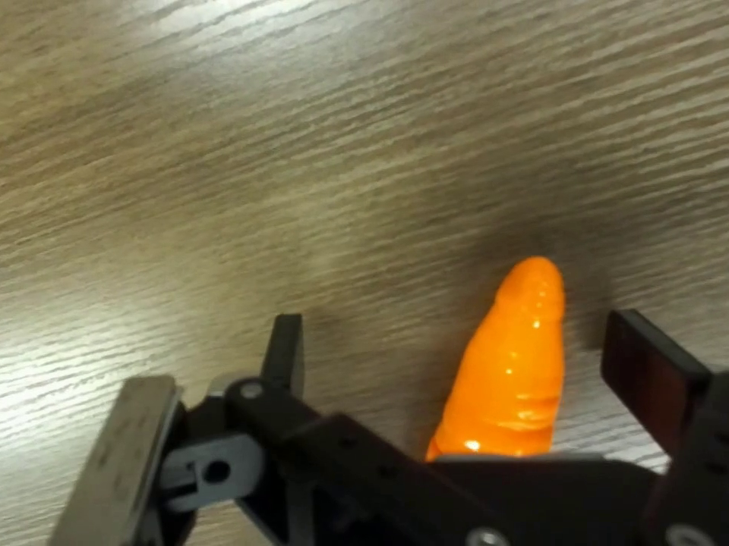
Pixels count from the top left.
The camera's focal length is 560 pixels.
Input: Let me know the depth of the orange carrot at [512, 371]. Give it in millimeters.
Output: roughly 152 millimeters
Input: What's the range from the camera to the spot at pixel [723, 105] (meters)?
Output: roughly 0.146 meters
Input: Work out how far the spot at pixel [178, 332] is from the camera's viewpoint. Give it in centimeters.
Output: roughly 18.5 centimeters
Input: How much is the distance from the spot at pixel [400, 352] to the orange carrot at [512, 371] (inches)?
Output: roughly 1.6 inches
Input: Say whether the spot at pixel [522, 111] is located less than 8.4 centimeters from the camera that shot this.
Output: no
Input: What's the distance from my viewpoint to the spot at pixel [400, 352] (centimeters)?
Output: roughly 17.9 centimeters
